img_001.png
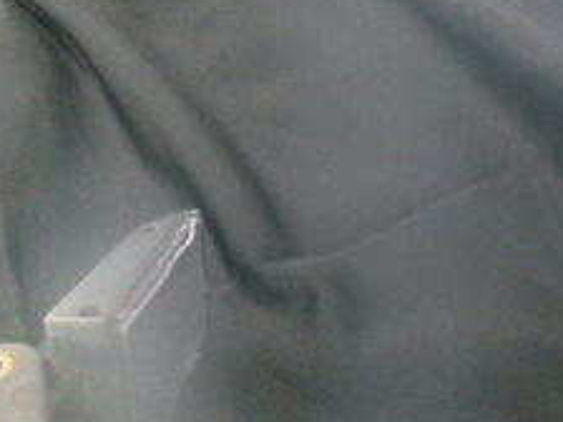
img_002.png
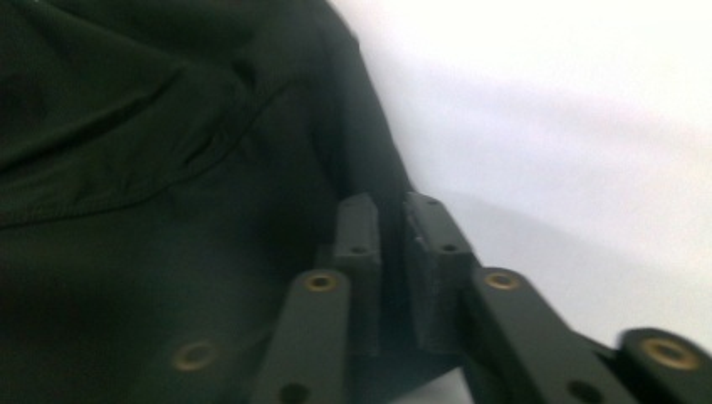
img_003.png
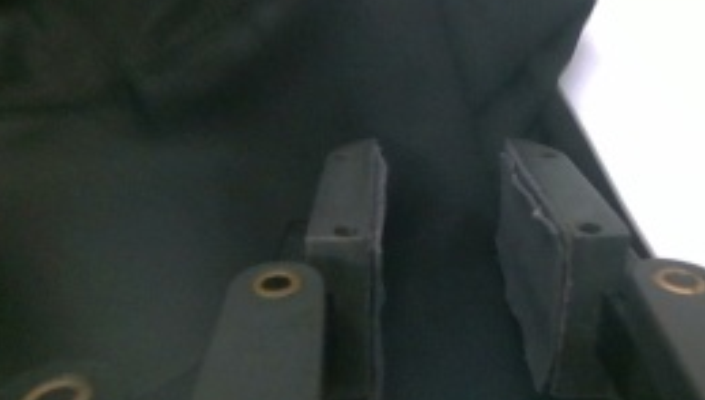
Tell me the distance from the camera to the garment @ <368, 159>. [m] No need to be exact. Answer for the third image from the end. 0.16 m
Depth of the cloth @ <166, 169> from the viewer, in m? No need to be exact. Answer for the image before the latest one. 0.16 m
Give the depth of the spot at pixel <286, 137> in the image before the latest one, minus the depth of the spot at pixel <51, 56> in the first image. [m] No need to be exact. -0.04 m
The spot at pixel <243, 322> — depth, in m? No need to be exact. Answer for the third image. 0.07 m
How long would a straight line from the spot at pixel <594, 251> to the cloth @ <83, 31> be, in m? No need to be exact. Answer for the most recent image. 0.16 m
